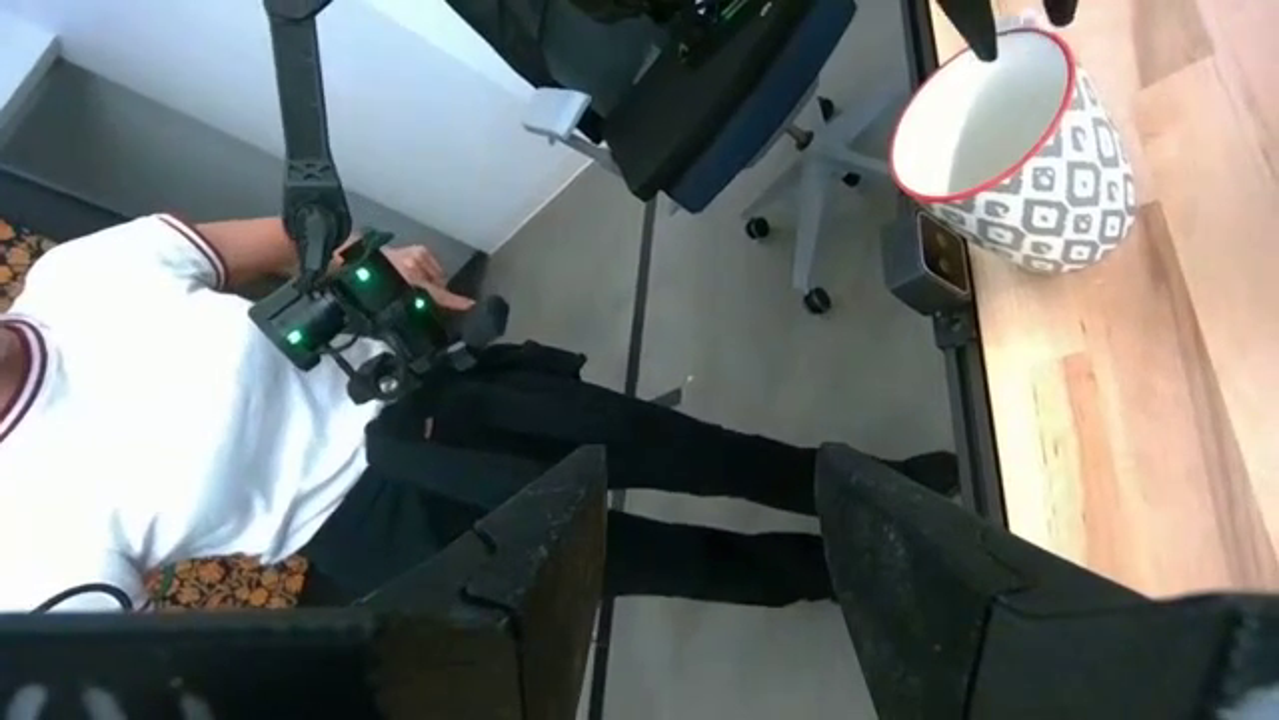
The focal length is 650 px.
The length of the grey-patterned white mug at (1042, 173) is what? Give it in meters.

Roughly 0.121 meters.

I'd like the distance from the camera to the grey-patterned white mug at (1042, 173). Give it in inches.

Roughly 10.6 inches.

